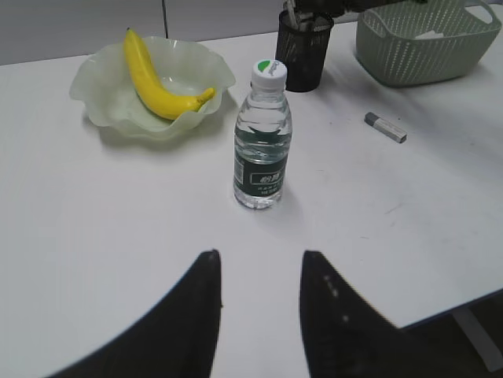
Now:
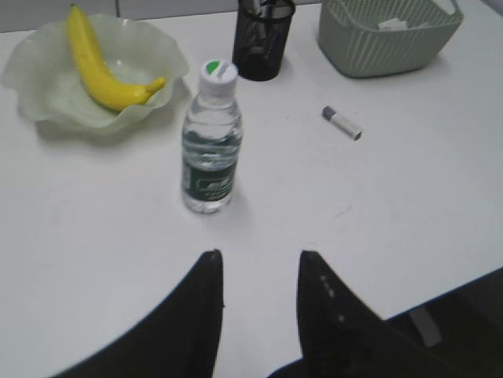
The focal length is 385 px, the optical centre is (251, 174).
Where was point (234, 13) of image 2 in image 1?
[275, 33]
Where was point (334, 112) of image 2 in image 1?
[377, 117]
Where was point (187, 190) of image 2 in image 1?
[240, 186]
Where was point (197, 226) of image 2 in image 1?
[248, 222]
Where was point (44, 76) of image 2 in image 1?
[105, 91]
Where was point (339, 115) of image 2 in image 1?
[382, 120]
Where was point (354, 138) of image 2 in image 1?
[399, 141]
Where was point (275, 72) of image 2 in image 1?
[316, 83]
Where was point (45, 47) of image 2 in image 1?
[106, 65]
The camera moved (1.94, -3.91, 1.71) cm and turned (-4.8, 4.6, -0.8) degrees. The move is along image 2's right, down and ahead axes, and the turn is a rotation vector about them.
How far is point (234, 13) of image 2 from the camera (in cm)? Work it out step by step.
Match in image 1: (275, 33)
Lens distortion: small
Corrected for the turn = (275, 33) rotated by (4.8, -4.6, 0.8) degrees = (247, -4)
Parallax in y = -4 - 13 = -17 px
Pixels from centre = -4 - 174 = -178 px
Depth = (focal length * move down - pixels from centre * move ahead) / parallax = (385 * (-3.91) - (-178) * 1.71) / (-17) = (-1505.35 - (-304.38)) / (-17) = -1200.97 / (-17) = 70.6 cm
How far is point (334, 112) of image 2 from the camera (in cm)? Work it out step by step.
Match in image 1: (377, 117)
Lens distortion: small
Corrected for the turn = (377, 117) rotated by (4.8, -4.6, 0.8) degrees = (346, 87)
Parallax in y = 87 - 112 = -25 px
Pixels from centre = 87 - 174 = -87 px
Depth = (focal length * move down - pixels from centre * move ahead) / parallax = (385 * (-3.91) - (-87) * 1.71) / (-25) = (-1505.35 - (-148.77)) / (-25) = -1356.58 / (-25) = 54.3 cm
